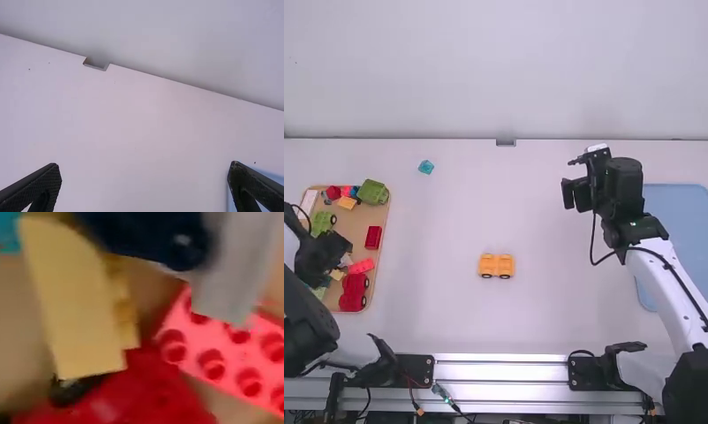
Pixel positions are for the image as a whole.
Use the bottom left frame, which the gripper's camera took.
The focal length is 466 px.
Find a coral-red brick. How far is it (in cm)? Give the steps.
Pixel: (244, 355)
Endpoints: (223, 390), (262, 313)
Size in pixels = sqrt((262 - 223)^2 + (390 - 313)^2) = 86 px
Actual size ≈ 3.2 cm
Distance from the camera = focal length * actual size / size in pixels = 466 * 3.2 / 86 = 17.3 cm
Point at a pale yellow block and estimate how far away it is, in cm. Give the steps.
Pixel: (73, 296)
Endpoints: (39, 301), (125, 278)
Size in pixels = sqrt((125 - 39)^2 + (301 - 278)^2) = 89 px
Actual size ≈ 2.5 cm
Distance from the camera = focal length * actual size / size in pixels = 466 * 2.5 / 89 = 13.1 cm
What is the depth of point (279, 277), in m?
0.169
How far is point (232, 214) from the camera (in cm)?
11.9
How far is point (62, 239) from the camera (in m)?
0.123
